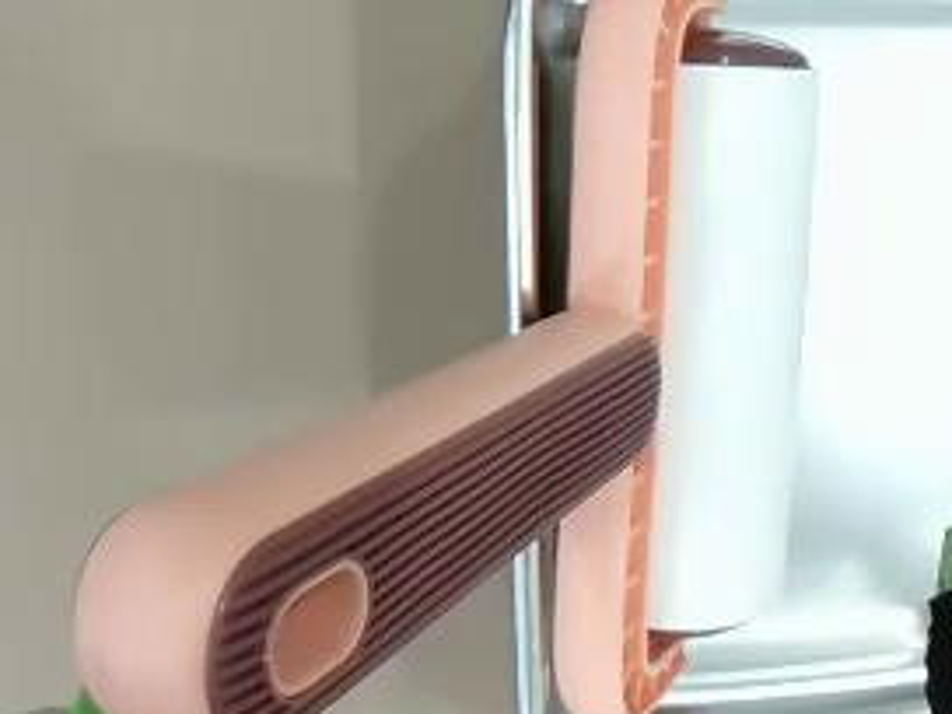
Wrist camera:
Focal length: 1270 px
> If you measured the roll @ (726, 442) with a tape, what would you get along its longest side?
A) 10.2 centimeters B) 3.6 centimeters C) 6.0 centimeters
A
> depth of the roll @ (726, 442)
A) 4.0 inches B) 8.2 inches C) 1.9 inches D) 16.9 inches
B
